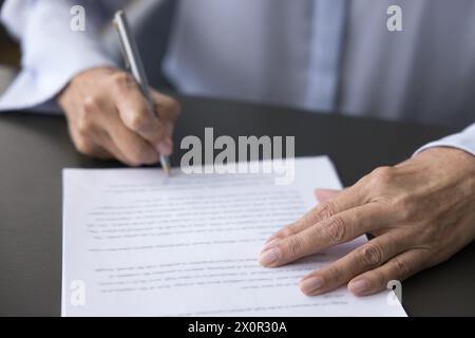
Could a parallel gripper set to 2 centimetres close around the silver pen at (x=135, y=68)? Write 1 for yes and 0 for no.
1

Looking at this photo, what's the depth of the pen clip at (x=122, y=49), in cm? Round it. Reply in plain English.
The camera sees the pen clip at (x=122, y=49) at a depth of 71 centimetres.

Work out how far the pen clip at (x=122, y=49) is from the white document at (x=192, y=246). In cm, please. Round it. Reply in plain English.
The direct distance between the pen clip at (x=122, y=49) and the white document at (x=192, y=246) works out to 17 centimetres.

